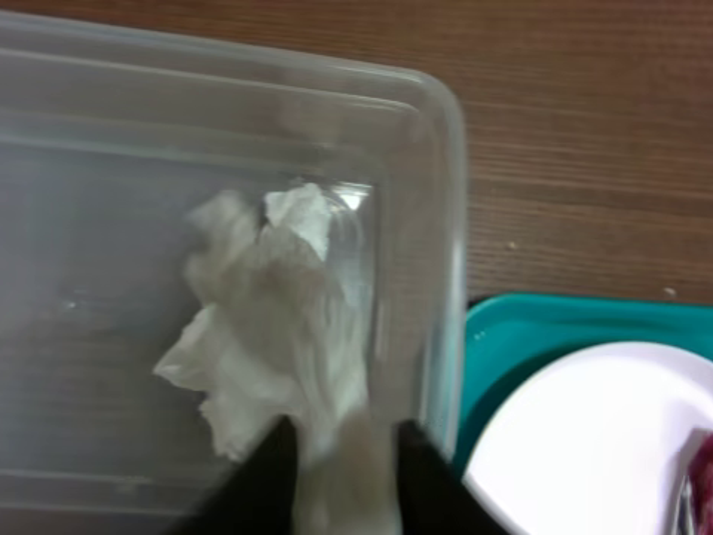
Q: is point [465, 141] nearer to camera compared to point [80, 455]
A: nope
Q: Based on this photo, what's the distance between point [254, 245] and point [465, 141]? Measure in centimetres. Reply in plain English.
A: I'd say 13.3 cm.
Q: How far are point [195, 193] and point [134, 189] from each other? Measure in centimetres. Reply in plain English.
A: Roughly 3.1 cm.
Q: what's the real distance point [571, 202] to point [80, 455]
Measure in centimetres. Reply in plain English.
A: Straight line: 29.4 cm.
Q: Need depth of point [195, 193] from the camera. Measure in centimetres. Reply in plain English.
A: The camera is 25.4 cm from point [195, 193].
Q: From where this photo was taken, how far away is point [645, 467]? Measure in centimetres. Reply in plain English.
A: About 25.9 cm from the camera.
Q: I'm checking: point [254, 245] further than 10 cm from the camera?
A: yep
